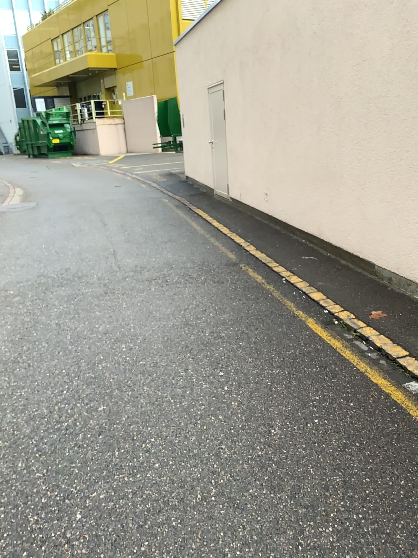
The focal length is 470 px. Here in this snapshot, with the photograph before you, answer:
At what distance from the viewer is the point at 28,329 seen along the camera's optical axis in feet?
12.5

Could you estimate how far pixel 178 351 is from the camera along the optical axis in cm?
337

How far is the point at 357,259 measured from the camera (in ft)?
16.0

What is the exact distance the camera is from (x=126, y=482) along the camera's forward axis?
215 centimetres

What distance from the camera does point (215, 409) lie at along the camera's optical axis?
268cm

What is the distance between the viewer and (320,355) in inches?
129

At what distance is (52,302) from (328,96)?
138 inches

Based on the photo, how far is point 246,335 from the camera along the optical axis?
3596 millimetres

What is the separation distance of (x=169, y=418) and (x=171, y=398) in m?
0.20

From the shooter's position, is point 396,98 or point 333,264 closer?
point 396,98

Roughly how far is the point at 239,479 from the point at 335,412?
2.53ft

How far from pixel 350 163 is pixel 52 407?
3553mm

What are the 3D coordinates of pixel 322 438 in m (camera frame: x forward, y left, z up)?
(2.42, -0.59, -0.86)

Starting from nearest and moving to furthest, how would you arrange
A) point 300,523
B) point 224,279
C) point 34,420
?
point 300,523 < point 34,420 < point 224,279

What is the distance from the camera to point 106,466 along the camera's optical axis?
2.25m

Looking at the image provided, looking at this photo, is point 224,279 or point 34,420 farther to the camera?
point 224,279

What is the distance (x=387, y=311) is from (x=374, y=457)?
175 centimetres

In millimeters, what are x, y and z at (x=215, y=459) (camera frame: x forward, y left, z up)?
(2277, -37, -913)

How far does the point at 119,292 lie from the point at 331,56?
3.21 metres

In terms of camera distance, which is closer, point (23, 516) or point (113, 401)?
point (23, 516)

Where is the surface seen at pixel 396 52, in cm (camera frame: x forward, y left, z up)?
(378, -153, 179)

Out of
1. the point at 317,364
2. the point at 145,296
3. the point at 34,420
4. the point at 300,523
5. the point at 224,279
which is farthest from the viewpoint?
the point at 224,279

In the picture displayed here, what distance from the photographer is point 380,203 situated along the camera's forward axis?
425cm
